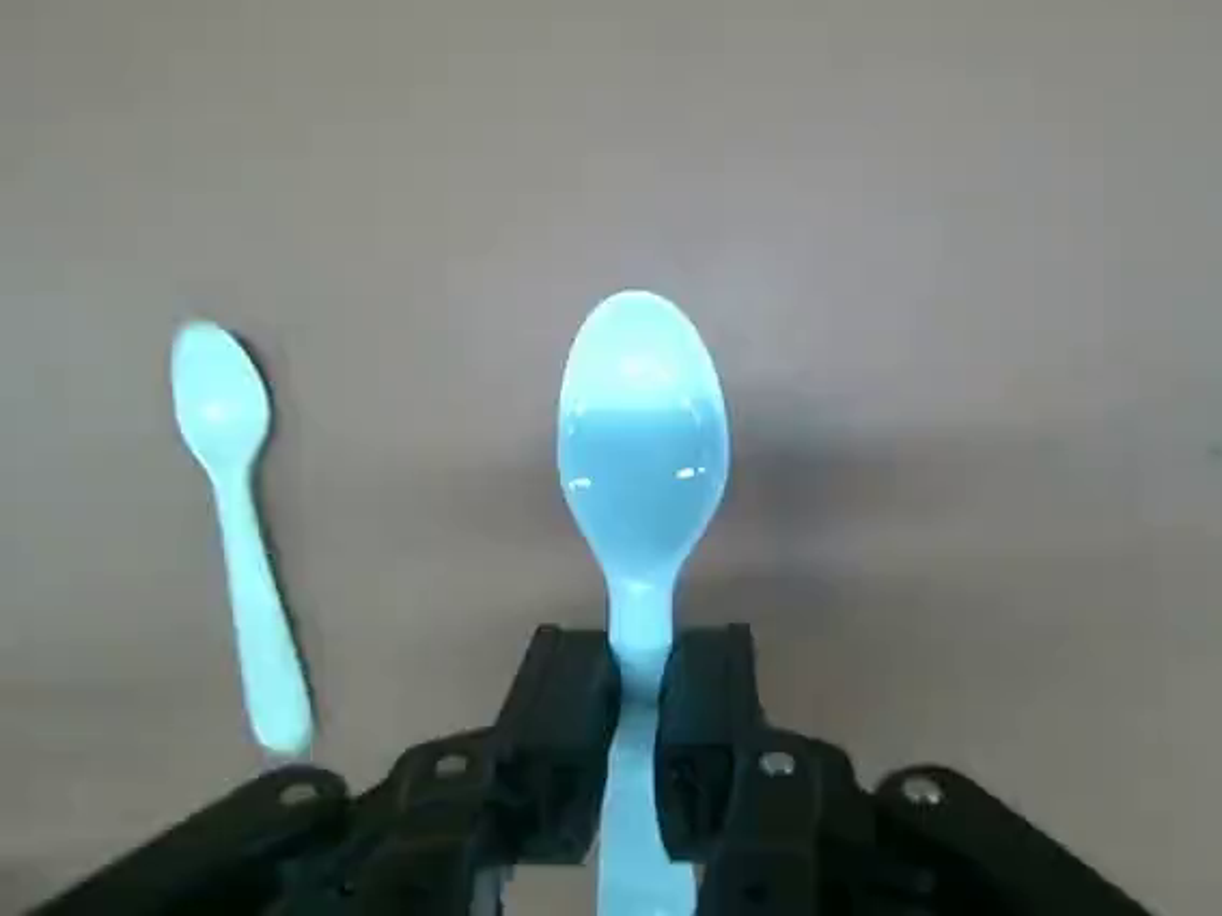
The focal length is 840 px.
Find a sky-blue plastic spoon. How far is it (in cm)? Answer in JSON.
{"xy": [223, 410], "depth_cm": 30.0}
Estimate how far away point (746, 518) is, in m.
0.303
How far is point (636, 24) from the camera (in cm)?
29.7
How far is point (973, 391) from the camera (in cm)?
29.9
